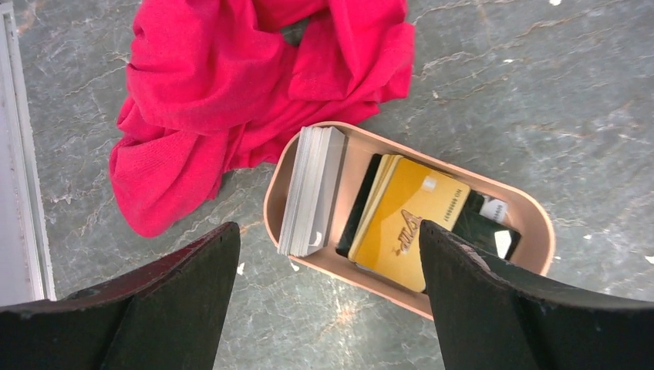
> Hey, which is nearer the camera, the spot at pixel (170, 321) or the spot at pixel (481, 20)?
The spot at pixel (170, 321).
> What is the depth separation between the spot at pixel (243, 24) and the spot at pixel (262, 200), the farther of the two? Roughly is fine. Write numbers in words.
Eight centimetres.
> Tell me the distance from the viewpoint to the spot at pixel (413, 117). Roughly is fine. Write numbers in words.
Twenty-six centimetres.
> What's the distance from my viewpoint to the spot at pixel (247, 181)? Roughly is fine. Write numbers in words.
Twenty-eight centimetres.
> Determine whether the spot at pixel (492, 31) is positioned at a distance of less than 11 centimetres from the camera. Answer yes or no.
No.
